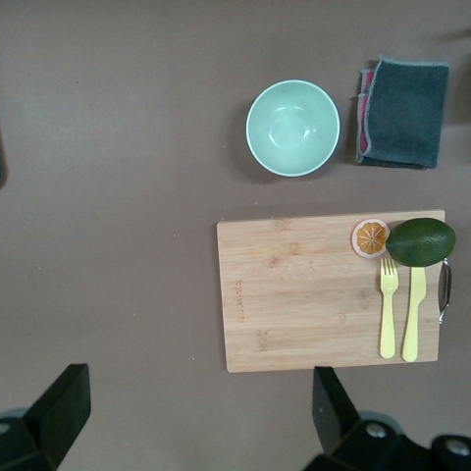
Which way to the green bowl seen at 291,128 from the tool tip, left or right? Right.
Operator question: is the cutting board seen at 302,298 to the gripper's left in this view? No.
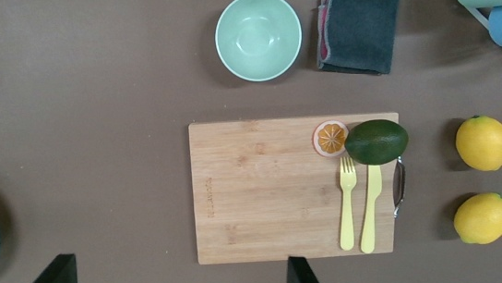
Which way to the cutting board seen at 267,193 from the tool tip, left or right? Right.
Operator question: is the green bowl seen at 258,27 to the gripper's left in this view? No.
